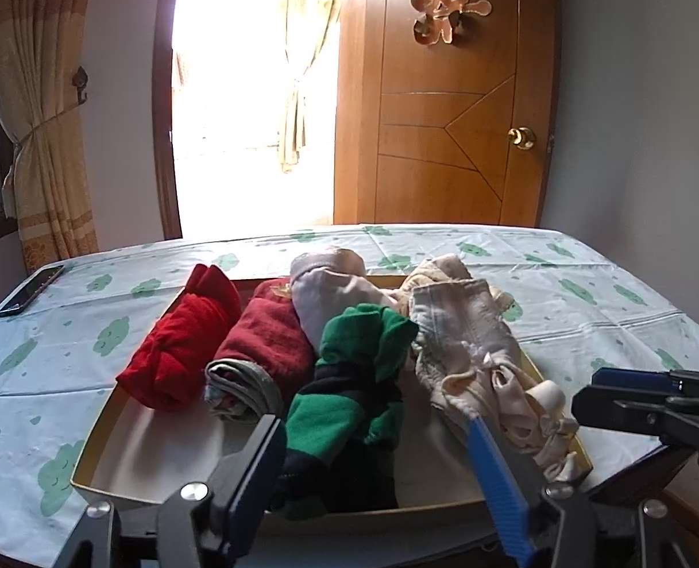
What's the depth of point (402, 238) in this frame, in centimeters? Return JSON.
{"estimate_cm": 58.1}
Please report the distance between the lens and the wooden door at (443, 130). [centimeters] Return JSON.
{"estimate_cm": 102.9}
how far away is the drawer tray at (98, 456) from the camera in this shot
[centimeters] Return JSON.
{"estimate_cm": 16.8}
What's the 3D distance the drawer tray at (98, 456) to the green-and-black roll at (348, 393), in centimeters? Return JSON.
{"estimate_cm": 17.8}
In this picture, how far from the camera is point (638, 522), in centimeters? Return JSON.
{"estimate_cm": 4.3}
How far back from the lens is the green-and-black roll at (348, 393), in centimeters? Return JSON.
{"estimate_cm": 17.3}
